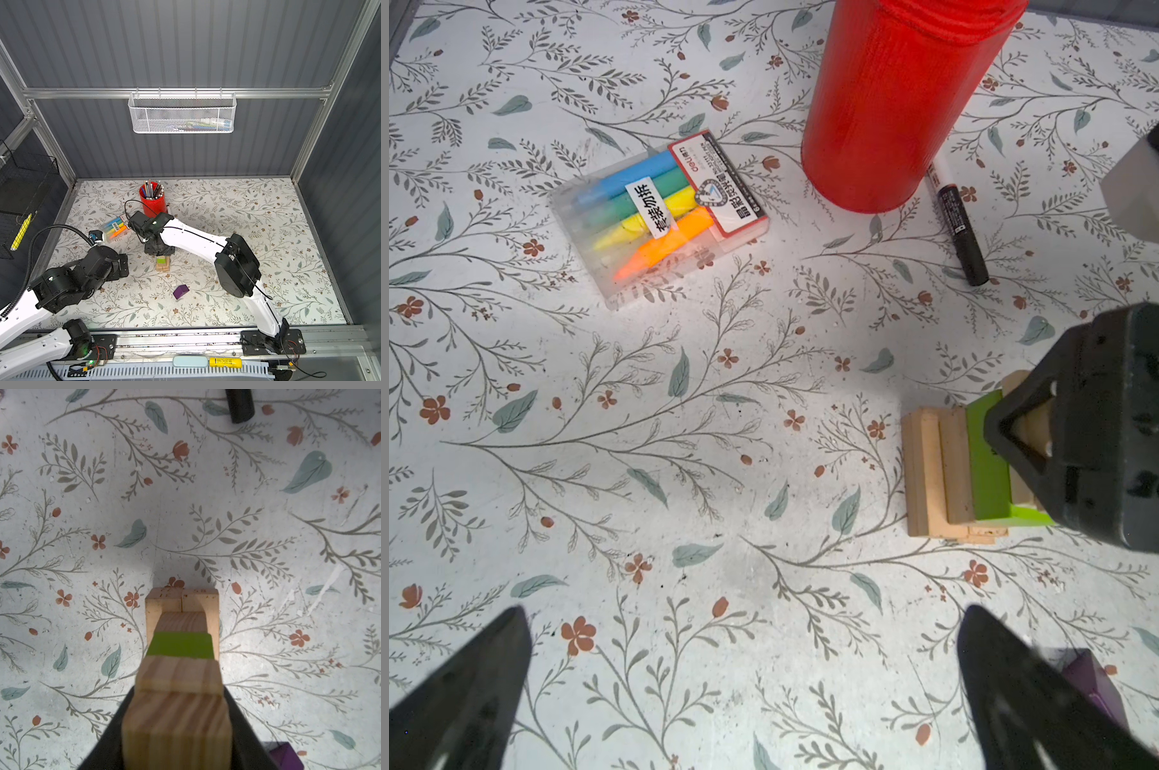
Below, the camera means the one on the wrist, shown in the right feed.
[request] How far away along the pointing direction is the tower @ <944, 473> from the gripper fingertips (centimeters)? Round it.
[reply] Estimated 15 centimeters.
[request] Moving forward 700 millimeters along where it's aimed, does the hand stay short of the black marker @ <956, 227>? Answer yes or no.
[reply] No
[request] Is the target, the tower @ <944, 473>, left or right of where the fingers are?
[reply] Right, that's it.
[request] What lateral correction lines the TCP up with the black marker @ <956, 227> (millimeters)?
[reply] Approximately 176 millimeters to the right.
